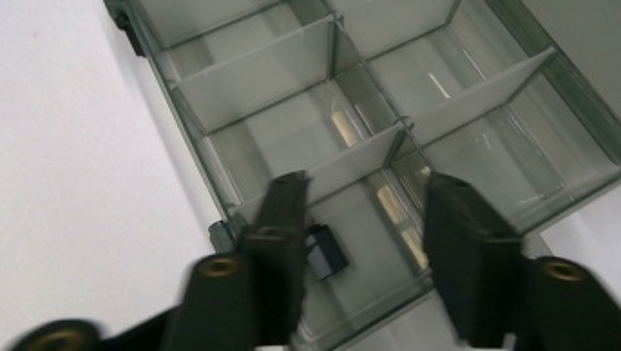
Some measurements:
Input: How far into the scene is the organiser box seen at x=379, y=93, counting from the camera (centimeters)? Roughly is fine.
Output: 13 centimeters
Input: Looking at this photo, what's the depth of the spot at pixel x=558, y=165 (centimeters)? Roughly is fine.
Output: 16 centimeters
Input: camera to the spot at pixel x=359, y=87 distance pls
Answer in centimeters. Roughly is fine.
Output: 15 centimeters
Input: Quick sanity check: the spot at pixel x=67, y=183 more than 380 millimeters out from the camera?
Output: no
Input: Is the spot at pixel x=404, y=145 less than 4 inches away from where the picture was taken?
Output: no
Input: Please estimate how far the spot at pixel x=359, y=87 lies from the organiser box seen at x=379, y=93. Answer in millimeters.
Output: 19 millimeters
